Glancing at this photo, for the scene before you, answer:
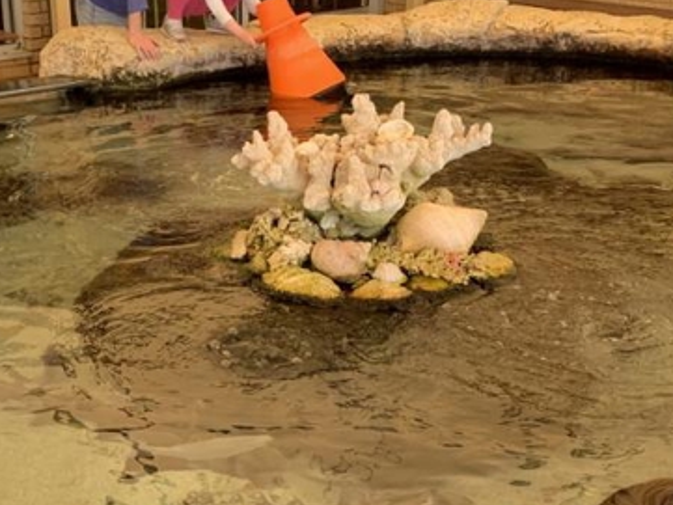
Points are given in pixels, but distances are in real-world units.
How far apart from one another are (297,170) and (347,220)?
0.27 metres

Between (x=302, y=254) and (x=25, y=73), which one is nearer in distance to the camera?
(x=302, y=254)

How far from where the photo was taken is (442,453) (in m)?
3.05

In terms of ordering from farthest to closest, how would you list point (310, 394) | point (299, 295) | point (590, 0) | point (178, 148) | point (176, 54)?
point (590, 0), point (176, 54), point (178, 148), point (299, 295), point (310, 394)

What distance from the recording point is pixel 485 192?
17.6 ft

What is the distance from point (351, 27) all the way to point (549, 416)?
213 inches

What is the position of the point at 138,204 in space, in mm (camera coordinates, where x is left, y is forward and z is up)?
(900, 5208, 223)

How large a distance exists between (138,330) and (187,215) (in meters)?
1.31

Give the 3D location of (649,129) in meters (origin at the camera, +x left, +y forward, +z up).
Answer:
(-1.68, 6.59, 0.65)

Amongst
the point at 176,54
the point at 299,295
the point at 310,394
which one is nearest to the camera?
the point at 310,394

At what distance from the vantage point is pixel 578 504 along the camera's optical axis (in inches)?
110

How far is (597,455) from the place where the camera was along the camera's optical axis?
3.06 m

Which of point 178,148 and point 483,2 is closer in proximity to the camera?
point 178,148

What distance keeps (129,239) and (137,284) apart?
1.75 ft

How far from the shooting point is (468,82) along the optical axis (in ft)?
25.5

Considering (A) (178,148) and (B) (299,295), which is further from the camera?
(A) (178,148)

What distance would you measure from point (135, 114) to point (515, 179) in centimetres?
247

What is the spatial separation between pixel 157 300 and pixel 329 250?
0.68 meters

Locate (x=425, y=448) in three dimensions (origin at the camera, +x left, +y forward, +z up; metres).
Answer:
(-0.24, 3.08, -0.52)

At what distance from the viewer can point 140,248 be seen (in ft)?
15.2

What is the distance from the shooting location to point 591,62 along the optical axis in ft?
27.3

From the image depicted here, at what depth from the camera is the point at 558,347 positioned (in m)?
3.75

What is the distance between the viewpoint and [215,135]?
6364 mm
